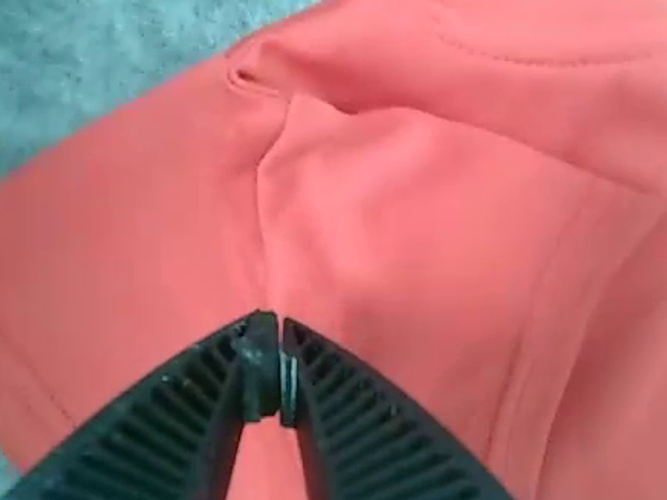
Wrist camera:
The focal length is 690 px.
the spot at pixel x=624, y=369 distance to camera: 0.180 m
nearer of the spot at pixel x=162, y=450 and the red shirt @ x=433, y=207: the spot at pixel x=162, y=450
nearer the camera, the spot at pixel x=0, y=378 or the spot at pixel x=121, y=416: the spot at pixel x=121, y=416
